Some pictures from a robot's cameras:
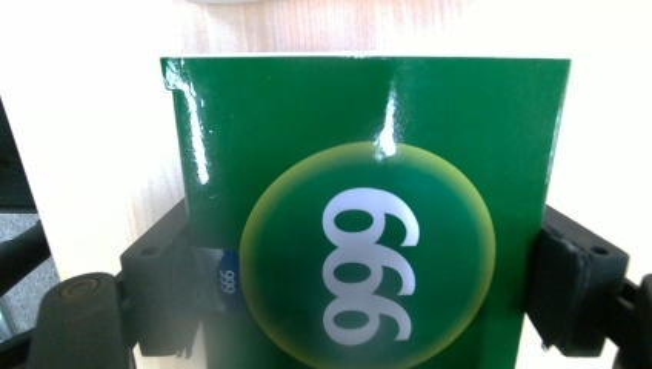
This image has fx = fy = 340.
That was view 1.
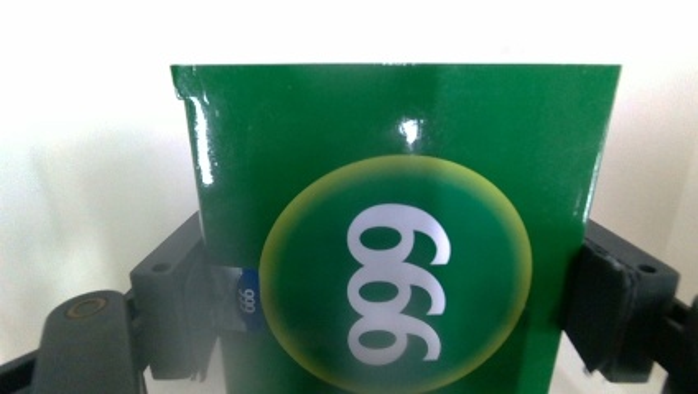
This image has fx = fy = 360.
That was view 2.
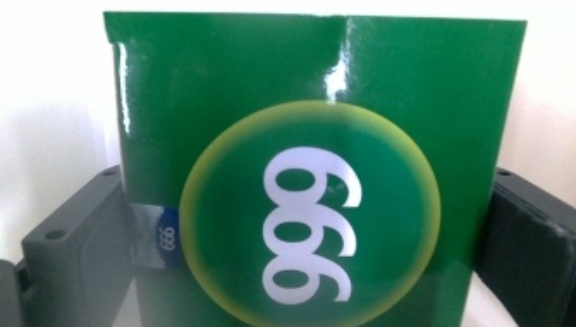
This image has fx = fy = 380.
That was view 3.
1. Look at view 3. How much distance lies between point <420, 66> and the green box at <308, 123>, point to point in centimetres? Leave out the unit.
2.2
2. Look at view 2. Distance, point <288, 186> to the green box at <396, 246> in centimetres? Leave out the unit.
2.4
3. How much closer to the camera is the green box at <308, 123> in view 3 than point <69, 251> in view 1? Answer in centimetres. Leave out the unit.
12.4
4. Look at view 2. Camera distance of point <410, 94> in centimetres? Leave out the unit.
6.4
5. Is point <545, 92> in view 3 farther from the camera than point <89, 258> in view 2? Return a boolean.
false
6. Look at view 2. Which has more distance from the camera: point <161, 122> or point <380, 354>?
point <161, 122>
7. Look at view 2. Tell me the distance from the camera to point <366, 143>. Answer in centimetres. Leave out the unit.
6.7
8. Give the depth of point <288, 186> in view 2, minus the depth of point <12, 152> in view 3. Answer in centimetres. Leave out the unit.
-10.1
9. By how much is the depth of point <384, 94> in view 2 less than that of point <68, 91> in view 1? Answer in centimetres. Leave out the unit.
10.7
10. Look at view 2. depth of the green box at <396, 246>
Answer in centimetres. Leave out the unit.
7.2
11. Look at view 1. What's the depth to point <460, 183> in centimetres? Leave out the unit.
7.0
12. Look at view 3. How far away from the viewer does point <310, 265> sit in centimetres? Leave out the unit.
7.8
